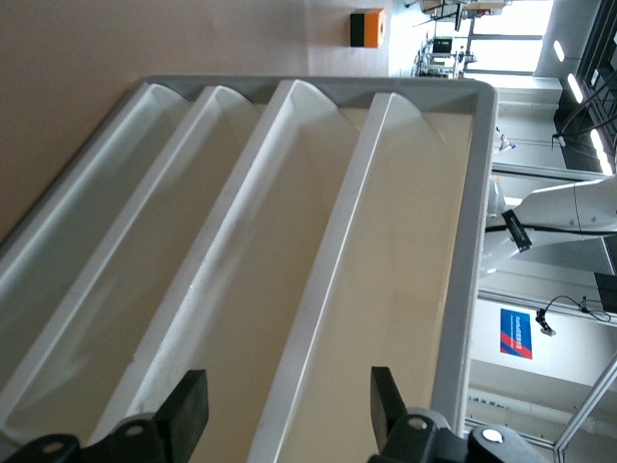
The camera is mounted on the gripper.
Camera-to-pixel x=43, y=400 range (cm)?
20.0

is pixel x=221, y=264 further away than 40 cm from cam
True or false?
false

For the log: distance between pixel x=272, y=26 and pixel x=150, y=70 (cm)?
25.8

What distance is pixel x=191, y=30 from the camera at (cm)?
39.2

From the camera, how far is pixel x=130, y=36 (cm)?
32.5

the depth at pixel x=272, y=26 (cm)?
54.5

